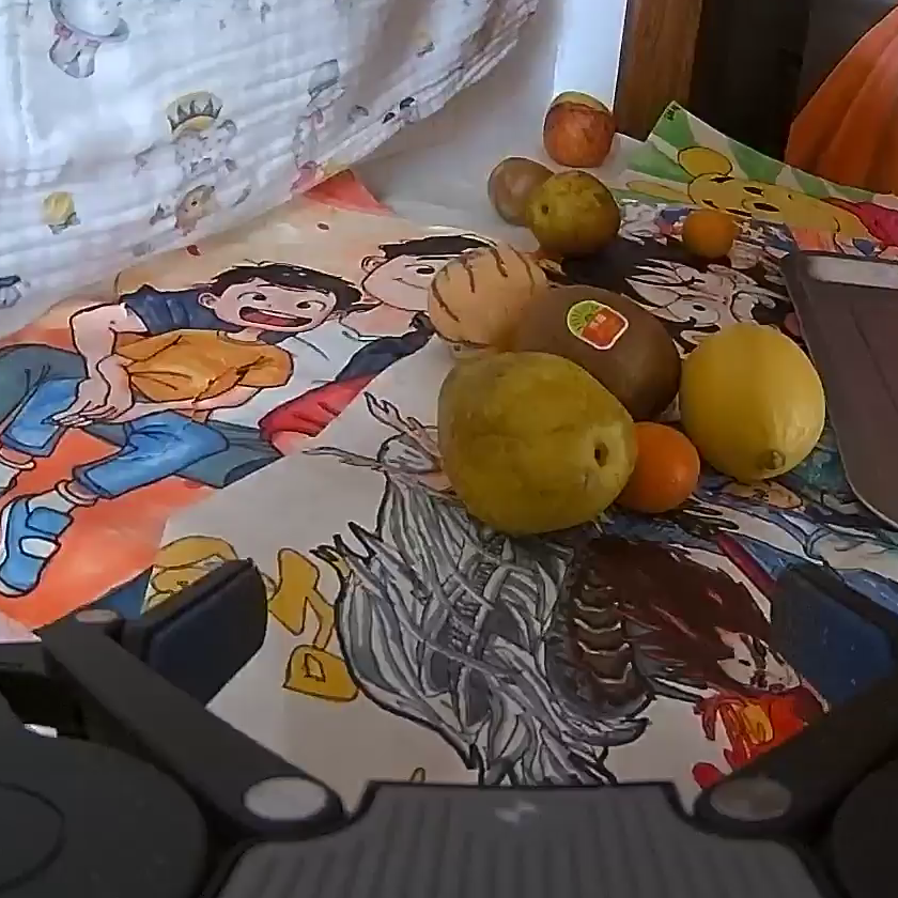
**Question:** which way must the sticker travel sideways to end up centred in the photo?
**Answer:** left

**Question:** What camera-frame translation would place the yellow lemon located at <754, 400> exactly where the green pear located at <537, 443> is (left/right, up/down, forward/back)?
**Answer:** 7.5 centimeters to the left / 1.0 centimeters down / 4.8 centimeters back

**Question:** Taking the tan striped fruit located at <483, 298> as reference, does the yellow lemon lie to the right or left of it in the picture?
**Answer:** right

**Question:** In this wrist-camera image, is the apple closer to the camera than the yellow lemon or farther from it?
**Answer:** farther

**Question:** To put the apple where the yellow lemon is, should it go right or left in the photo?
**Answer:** right

